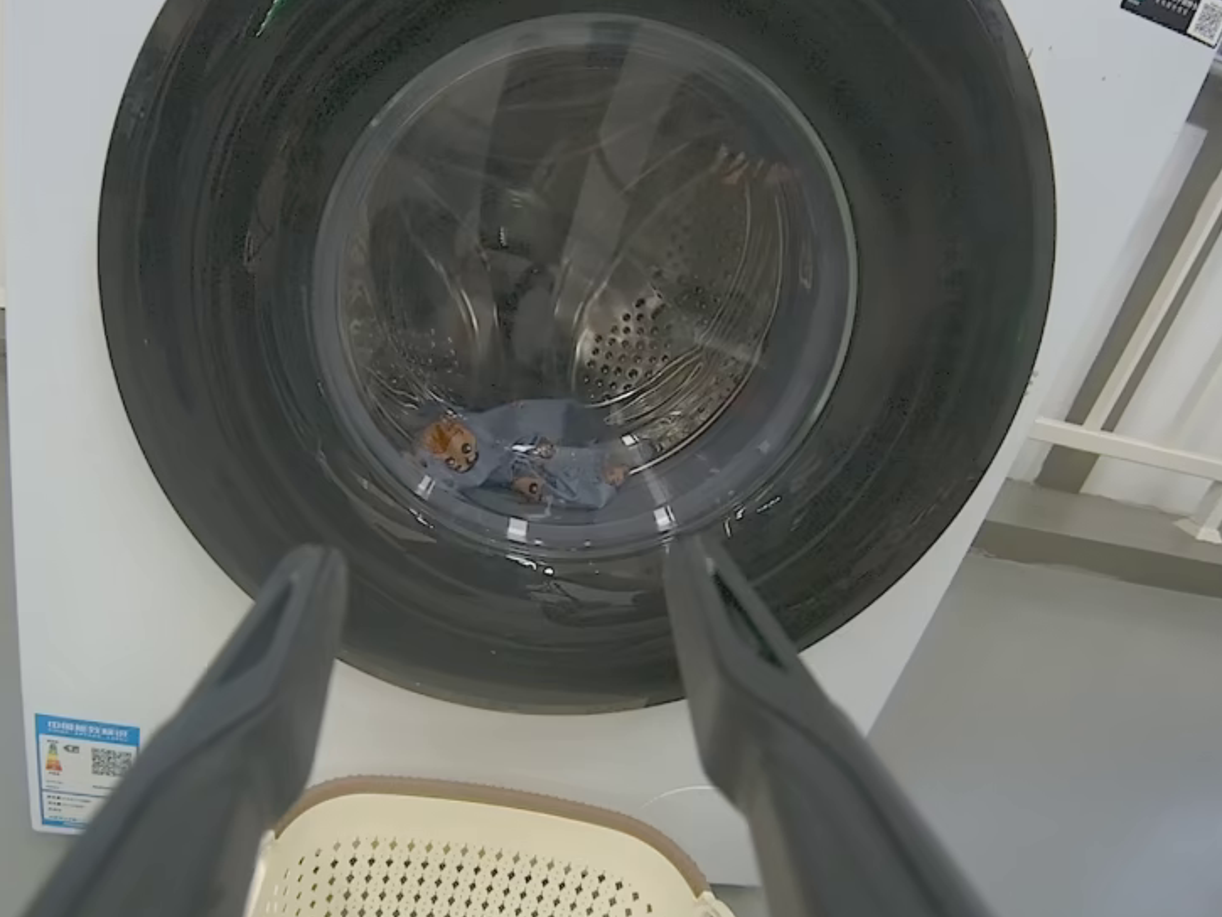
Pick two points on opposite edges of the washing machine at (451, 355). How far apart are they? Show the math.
Real span ≈ 56.5 cm
Edges: (9, 355), (1066, 355)
Apparent span = 1066 − 9 = 1057 px
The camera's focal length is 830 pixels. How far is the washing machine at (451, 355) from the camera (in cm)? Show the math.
Depth = focal length × real span ÷ apparent span = 830 × 56.5 ÷ 1057 = 44.4 cm
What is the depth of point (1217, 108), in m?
1.048
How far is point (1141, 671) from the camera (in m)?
1.096
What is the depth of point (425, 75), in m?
0.376
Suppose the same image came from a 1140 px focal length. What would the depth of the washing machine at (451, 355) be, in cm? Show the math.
Depth = focal length × real span ÷ apparent span = 1140 × 56.5 ÷ 1057 = 60.9 cm
